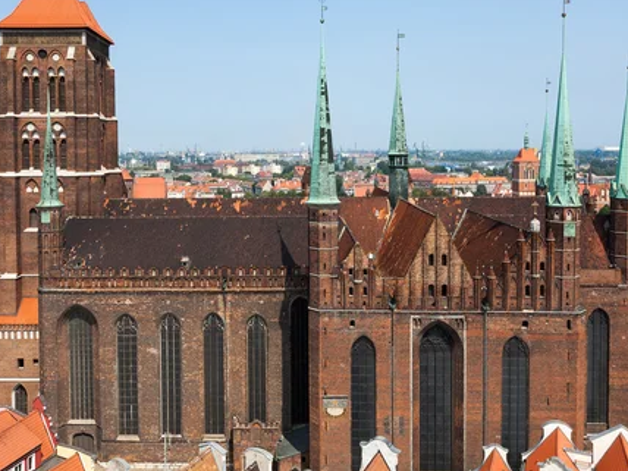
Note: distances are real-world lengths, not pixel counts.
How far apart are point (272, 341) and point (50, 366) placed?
54.8 feet

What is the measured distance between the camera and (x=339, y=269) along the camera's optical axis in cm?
5456

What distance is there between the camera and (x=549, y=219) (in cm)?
5484

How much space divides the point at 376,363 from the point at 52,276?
24565 mm

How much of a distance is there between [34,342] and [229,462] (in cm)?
1957

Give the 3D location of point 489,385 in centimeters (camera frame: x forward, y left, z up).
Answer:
(5468, -1091, -933)

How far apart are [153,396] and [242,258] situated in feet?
39.6

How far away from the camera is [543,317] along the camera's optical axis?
53.9 m

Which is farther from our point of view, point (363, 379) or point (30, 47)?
point (30, 47)

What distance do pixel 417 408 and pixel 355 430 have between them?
4.16 m

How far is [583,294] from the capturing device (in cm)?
6245

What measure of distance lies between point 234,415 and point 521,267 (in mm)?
23185

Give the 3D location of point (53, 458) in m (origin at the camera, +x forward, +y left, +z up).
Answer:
(53.68, 16.39, -14.05)

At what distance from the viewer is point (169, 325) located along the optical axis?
6223 centimetres

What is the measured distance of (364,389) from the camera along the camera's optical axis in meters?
55.2

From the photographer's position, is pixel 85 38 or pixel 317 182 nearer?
pixel 317 182

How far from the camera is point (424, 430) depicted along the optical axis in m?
55.8

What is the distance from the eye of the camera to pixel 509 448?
55329 millimetres

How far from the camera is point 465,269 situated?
178ft

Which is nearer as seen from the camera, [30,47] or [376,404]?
[376,404]

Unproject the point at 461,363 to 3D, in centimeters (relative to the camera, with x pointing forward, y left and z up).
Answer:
(5464, -919, -797)
